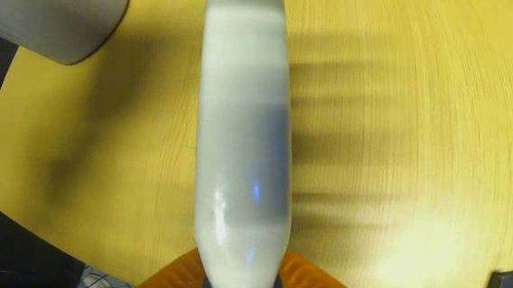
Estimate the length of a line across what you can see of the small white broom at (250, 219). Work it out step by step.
True span ≈ 3.4 cm
Edge pixels: (193, 219), (290, 219)
Span in pixels = 290 - 193 = 97 px
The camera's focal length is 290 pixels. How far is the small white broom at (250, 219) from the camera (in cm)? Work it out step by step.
Distance = focal length × true span / span in pixels = 290 × 3.4 / 97 = 10.2 cm
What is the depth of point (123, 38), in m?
0.350
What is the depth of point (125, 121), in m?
0.313
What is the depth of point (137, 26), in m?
0.345
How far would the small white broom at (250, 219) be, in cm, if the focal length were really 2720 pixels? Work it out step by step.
Distance = focal length × true span / span in pixels = 2720 × 3.4 / 97 = 95.3 cm
